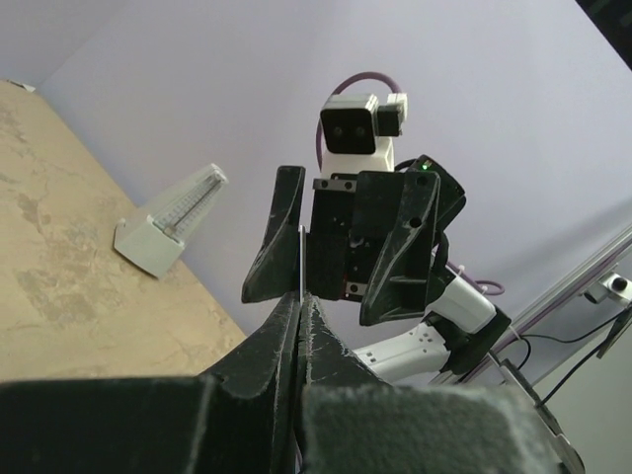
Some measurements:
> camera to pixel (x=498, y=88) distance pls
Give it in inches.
It's about 29.9 inches away.
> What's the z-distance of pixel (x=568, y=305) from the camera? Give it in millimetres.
Roughly 772 millimetres from the viewpoint.
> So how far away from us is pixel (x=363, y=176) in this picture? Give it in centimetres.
It's roughly 28.9 centimetres from the lens.
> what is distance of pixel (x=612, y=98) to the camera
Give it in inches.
I'd say 29.4 inches.
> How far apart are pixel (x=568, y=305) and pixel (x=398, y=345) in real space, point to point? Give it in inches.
17.6 inches
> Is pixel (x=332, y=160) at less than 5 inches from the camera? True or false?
false
